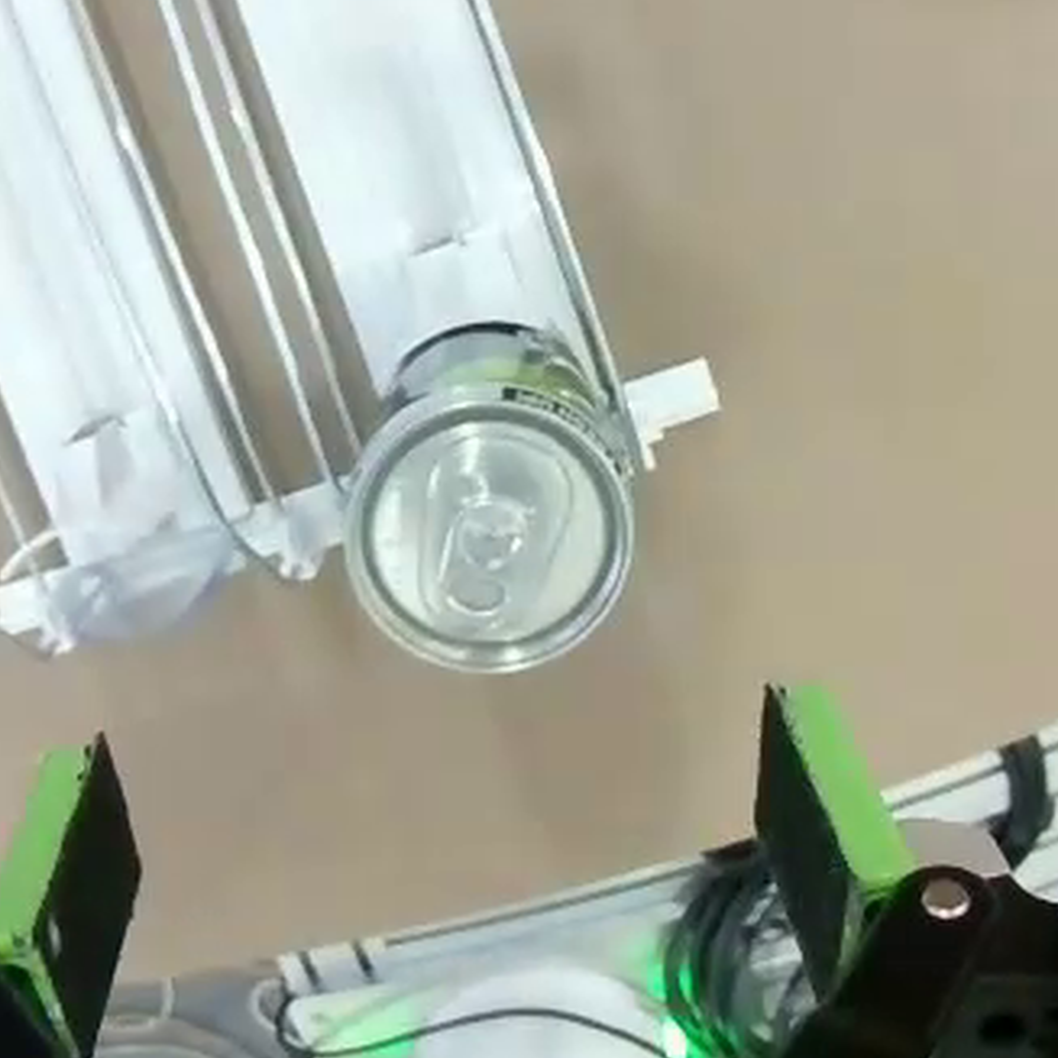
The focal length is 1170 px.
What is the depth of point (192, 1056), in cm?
147.1
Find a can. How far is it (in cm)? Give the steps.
Position in the image: (493, 493)
Edge pixels: (347, 498), (629, 498)
Size in the image = 629 - 347 = 282 px
Real size ≈ 5.2 cm
Distance from the camera = focal length * real size / size in the image = 1170 * 5.2 / 282 = 21.6 cm
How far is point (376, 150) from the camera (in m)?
0.342
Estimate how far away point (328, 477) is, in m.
0.365
